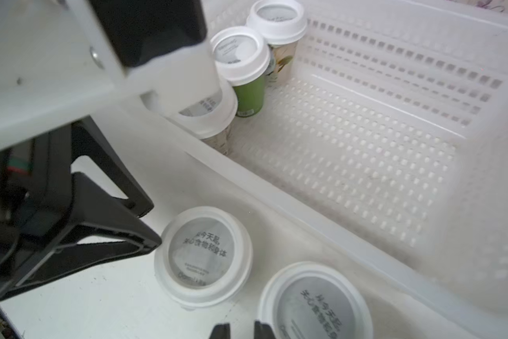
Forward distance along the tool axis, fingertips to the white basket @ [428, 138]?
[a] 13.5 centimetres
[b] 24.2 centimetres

b

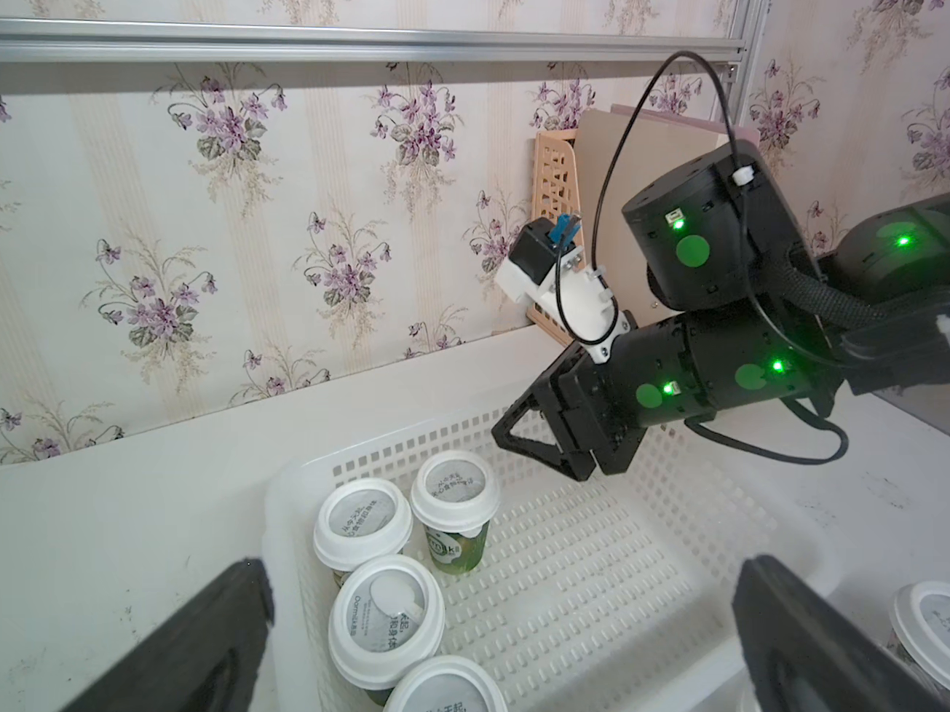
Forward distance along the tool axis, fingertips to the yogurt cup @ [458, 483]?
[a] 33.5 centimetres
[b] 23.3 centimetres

b

